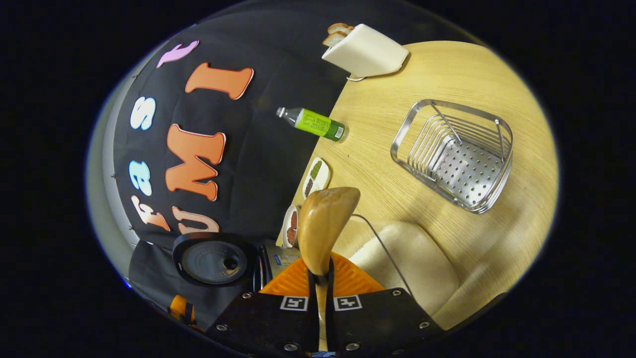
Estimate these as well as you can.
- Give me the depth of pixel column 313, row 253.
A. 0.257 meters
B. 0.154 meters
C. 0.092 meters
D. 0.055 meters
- C. 0.092 meters
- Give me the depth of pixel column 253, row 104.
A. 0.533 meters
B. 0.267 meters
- A. 0.533 meters
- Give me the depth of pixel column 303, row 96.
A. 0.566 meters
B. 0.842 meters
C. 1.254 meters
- A. 0.566 meters
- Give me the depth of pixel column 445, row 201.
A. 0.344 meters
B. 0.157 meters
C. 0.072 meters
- B. 0.157 meters
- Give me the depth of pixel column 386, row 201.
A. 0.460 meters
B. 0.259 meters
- B. 0.259 meters
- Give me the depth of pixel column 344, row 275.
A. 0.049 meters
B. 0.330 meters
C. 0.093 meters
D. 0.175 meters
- C. 0.093 meters
